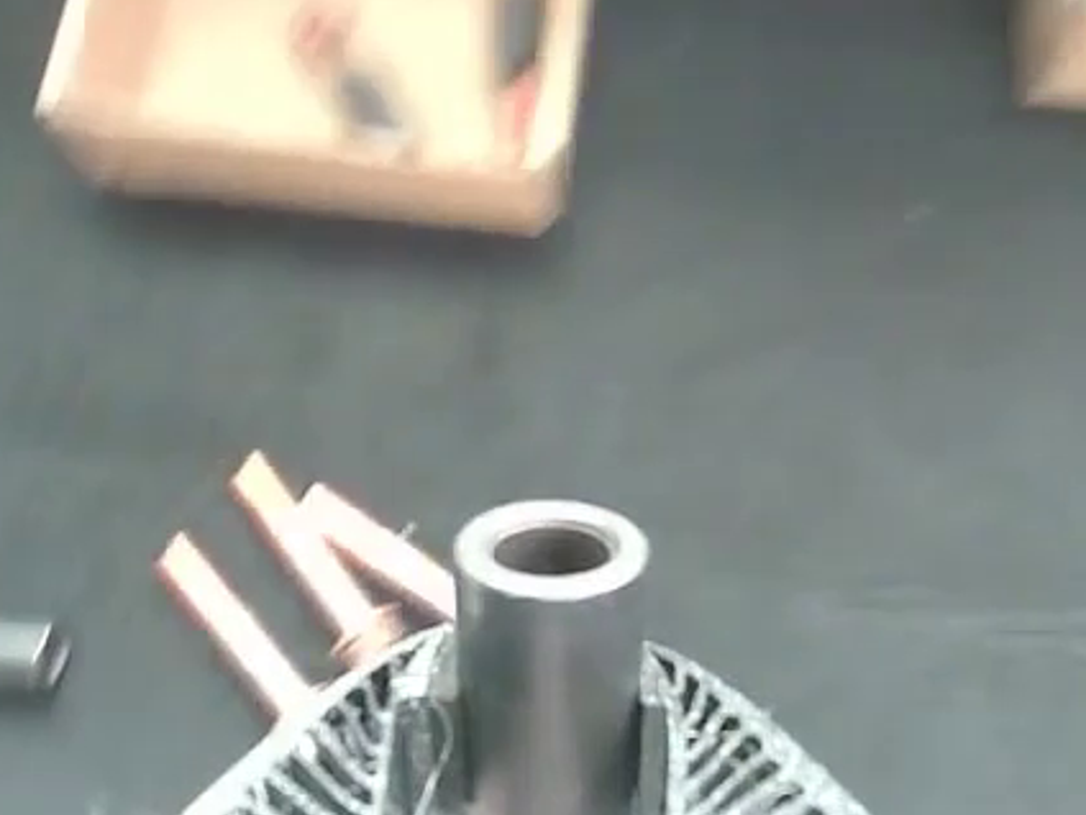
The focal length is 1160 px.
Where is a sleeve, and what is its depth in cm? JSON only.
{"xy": [554, 713], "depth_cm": 11.2}
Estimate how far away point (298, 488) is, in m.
0.361
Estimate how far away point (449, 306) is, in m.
0.378
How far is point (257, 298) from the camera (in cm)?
37.9
